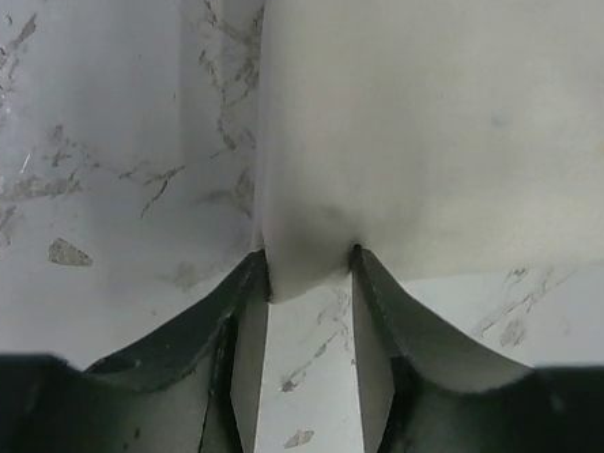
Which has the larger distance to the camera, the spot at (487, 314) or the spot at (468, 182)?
The spot at (487, 314).

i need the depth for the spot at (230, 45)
Around 132 mm.

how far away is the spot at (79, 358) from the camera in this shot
Around 149 mm.

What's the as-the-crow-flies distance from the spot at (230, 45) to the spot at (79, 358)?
Around 94 mm.

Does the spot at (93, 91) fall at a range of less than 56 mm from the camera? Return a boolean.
False

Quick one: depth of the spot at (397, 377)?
Around 70 mm.

